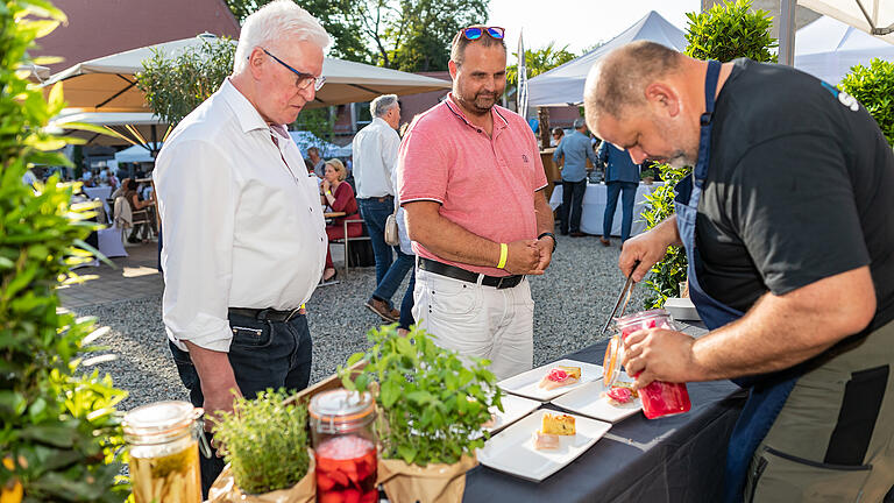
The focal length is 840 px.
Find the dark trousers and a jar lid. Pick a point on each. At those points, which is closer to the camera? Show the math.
Dark trousers: pixel (253, 368), depth ≈ 203.1 cm
Jar lid: pixel (160, 419), depth ≈ 133.9 cm
Comparison: 133.9 < 203.1
Closer: jar lid
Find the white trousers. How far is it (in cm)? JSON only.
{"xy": [479, 320], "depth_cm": 249.1}
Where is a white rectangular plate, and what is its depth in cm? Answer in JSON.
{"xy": [532, 459], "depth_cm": 165.9}
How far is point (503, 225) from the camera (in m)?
2.49
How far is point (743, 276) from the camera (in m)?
1.66
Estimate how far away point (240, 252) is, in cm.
193.2
